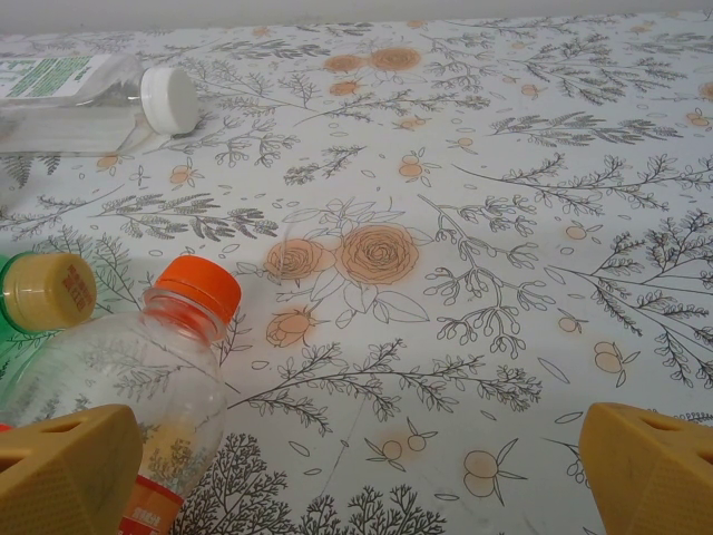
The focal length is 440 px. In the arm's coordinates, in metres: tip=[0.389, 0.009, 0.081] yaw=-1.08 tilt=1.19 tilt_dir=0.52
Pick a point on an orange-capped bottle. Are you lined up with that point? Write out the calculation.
Orange-capped bottle: at (147, 361)
Where the gripper would land, going straight down: (376, 505)
Error right in the picture ≈ -0.068 m
Error up in the picture ≈ 0.032 m
Picture right, in the arm's axes = (cos(yaw), sin(yaw)) = (cos(-1.08), sin(-1.08)) = (0.471, -0.882)
Picture up, in the arm's axes = (-sin(yaw), cos(yaw)) = (0.882, 0.471)
Move = error right × picture right + error up × picture up = -0.068 × (0.471, -0.882) + 0.032 × (0.882, 0.471) = (-0.004, 0.075) m
New position = tip + move = (0.389, 0.009) + (-0.004, 0.075) = (0.385, 0.084) m
Distance to move = √((-0.004)² + 0.075²) = 0.075 m
Lined up (within 0.02 m)? 0.075 ≥ 0.02, so no
